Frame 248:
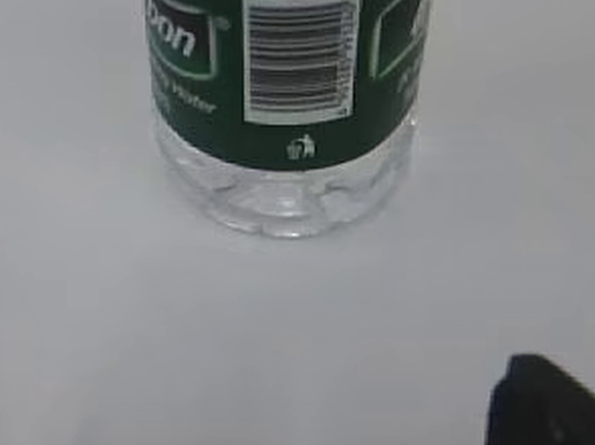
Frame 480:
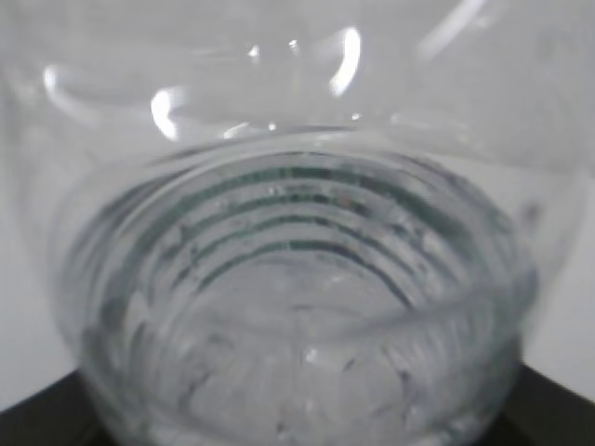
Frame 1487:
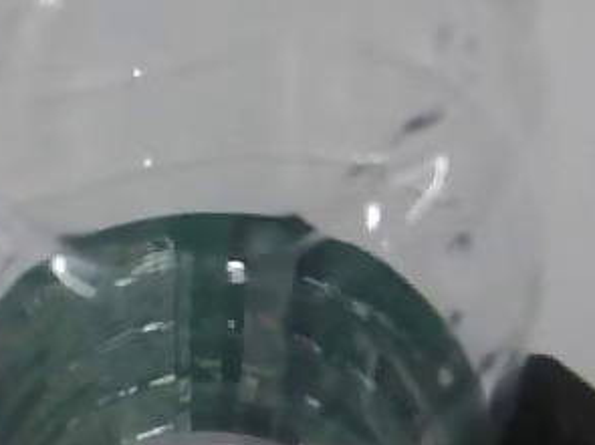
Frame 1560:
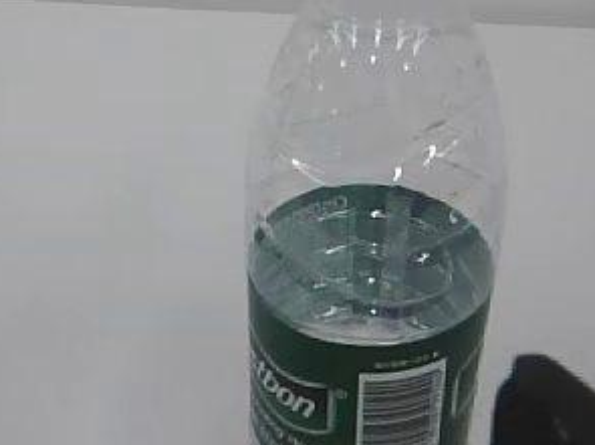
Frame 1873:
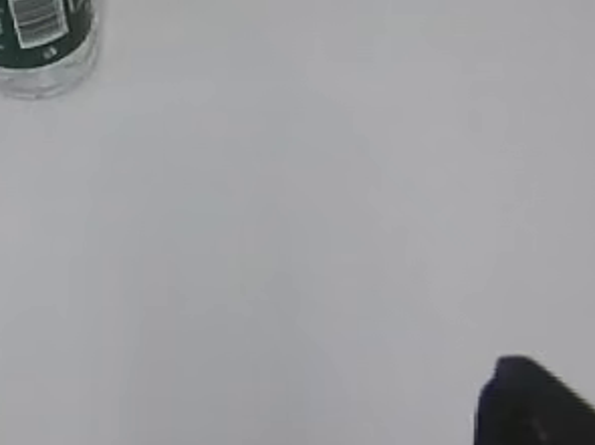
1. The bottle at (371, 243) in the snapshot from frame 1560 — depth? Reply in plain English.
20.8 cm or so.
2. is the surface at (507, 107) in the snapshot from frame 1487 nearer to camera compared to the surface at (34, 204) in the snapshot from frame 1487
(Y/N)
N
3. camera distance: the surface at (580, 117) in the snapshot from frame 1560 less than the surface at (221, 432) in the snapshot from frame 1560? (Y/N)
N
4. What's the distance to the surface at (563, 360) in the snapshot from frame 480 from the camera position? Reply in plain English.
19.6 cm from the camera.
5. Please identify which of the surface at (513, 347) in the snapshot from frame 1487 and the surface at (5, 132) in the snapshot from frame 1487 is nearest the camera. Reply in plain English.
the surface at (513, 347) in the snapshot from frame 1487
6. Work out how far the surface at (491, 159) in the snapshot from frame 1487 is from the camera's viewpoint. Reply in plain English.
About 28.8 cm from the camera.
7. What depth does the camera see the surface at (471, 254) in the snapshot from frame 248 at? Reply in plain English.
I'd say 22.3 cm.
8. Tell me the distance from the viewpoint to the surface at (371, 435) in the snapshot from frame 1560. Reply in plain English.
23.4 cm from the camera.
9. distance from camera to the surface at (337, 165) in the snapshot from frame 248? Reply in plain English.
About 20.7 cm.
